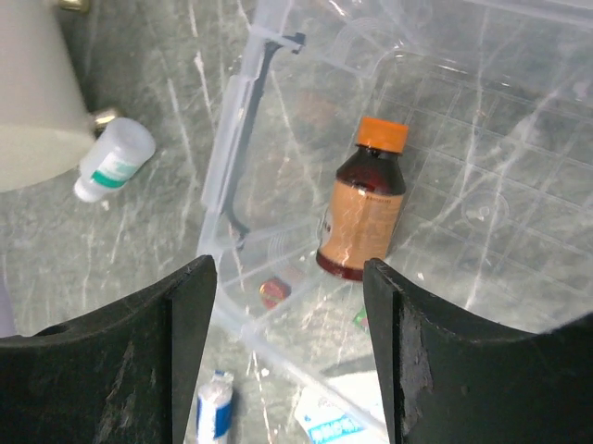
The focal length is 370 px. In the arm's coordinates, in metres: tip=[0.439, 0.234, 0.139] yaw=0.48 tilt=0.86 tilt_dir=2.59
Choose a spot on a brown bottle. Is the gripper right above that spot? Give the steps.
Brown bottle: at (369, 187)
Spot straight below the gripper: (367, 228)
Error right in the picture ≈ 0.000 m
Error up in the picture ≈ 0.025 m
Picture right, in the arm's axes = (cos(yaw), sin(yaw)) = (cos(0.48), sin(0.48)) = (0.887, 0.462)
Picture up, in the arm's axes = (-sin(yaw), cos(yaw)) = (-0.462, 0.887)
Move = error right × picture right + error up × picture up = 0.000 × (0.887, 0.462) + 0.025 × (-0.462, 0.887) = (-0.012, 0.022) m
Goal = tip + move = (0.439, 0.234) + (-0.012, 0.022) = (0.427, 0.256) m
Length of the move = √((-0.012)² + 0.022²) = 0.025 m
Lined up (within 0.02 m)? 0.025 ≥ 0.02, so no
